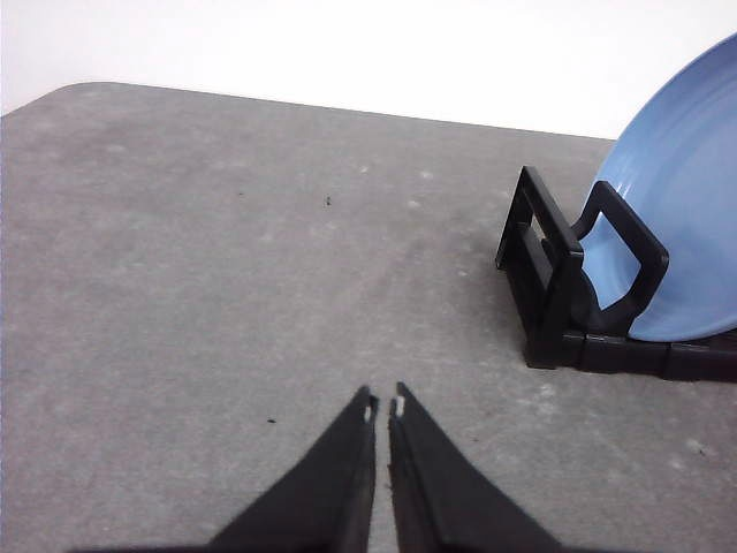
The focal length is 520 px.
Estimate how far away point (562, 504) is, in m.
0.24
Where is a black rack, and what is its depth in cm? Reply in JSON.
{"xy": [571, 333], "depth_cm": 30.8}
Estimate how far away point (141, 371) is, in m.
0.27
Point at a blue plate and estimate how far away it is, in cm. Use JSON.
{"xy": [671, 164], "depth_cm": 36.5}
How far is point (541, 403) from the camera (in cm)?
28.7
